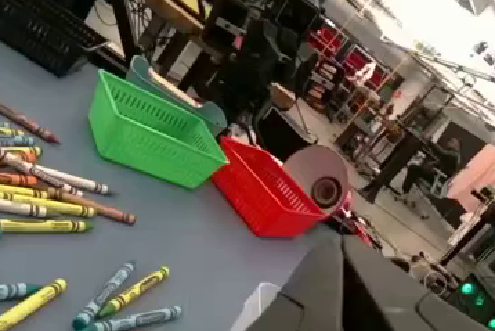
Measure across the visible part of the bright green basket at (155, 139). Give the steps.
Real size ≈ 15.6 cm
Edge pixels: (91, 108), (217, 168)
Size in pixels = √((217 − 91)² + (168 − 108)²) = 140 px
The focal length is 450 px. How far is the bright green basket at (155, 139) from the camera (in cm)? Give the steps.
Distance = focal length × real size / size in pixels = 450 × 15.6 / 140 = 50.1 cm
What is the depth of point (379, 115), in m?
3.94
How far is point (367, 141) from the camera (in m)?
3.96
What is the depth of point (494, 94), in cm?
386.5
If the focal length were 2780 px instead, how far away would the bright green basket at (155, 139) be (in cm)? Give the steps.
Distance = focal length × real size / size in pixels = 2780 × 15.6 / 140 = 309.8 cm
